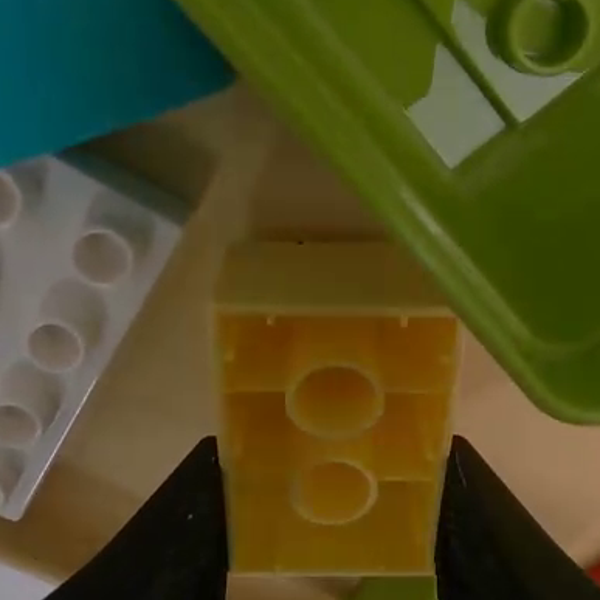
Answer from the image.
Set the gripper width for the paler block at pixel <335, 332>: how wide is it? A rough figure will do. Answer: Approximately 31 mm.
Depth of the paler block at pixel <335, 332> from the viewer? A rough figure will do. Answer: Approximately 78 mm.
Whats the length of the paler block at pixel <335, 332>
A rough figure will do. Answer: Approximately 48 mm.
